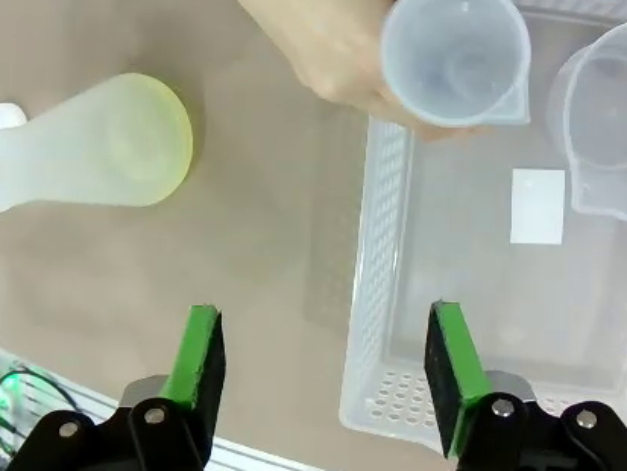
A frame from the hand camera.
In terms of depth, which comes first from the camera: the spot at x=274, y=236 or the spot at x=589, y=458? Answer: the spot at x=589, y=458
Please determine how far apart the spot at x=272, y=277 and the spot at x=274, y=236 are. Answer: about 3.3 cm
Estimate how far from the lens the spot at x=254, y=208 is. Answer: about 41.2 cm
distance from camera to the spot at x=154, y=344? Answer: about 48.0 cm
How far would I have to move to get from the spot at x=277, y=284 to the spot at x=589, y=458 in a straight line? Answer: about 34.0 cm
